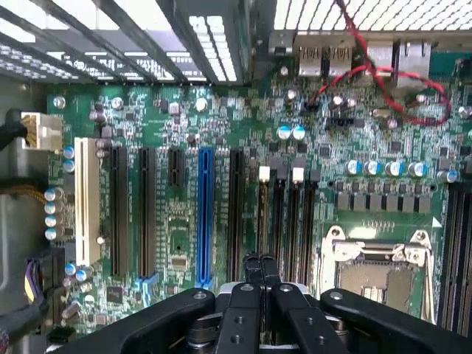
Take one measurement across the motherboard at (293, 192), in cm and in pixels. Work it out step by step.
True size ~ 27.0 cm
Edge pixels: (49, 201), (448, 187)
Size in the image = sqrt((448 - 49)**2 + (201 - 187)**2) = 399 px
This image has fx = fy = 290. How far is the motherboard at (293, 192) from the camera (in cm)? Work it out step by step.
Distance from the camera = focal length * true size / size in the image = 290 * 27.0 / 399 = 19.6 cm
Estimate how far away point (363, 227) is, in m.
0.194
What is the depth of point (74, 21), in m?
0.107
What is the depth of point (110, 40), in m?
0.128
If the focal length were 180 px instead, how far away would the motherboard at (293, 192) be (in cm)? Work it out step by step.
Distance from the camera = focal length * true size / size in the image = 180 * 27.0 / 399 = 12.2 cm
